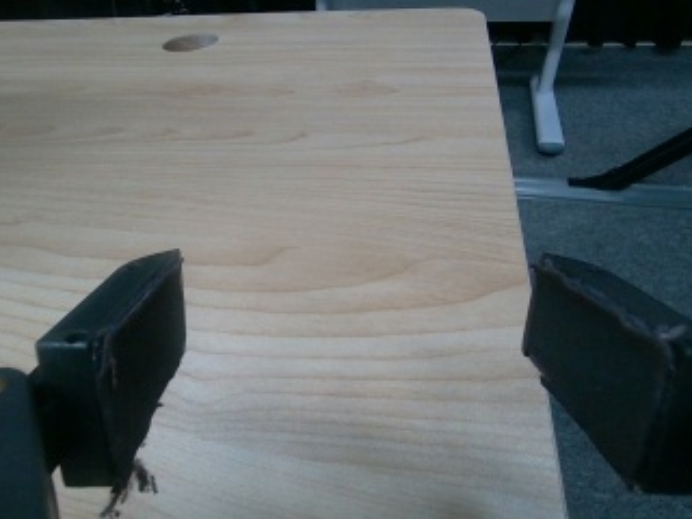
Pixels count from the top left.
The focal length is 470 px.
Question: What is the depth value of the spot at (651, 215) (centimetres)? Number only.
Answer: 115.1

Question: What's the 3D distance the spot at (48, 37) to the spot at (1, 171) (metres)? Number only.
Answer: 0.278

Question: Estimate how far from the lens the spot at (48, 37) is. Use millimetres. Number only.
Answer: 444

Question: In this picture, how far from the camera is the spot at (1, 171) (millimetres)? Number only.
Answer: 250

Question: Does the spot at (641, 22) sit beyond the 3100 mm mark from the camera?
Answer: No.

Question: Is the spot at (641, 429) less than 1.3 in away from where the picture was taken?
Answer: No.

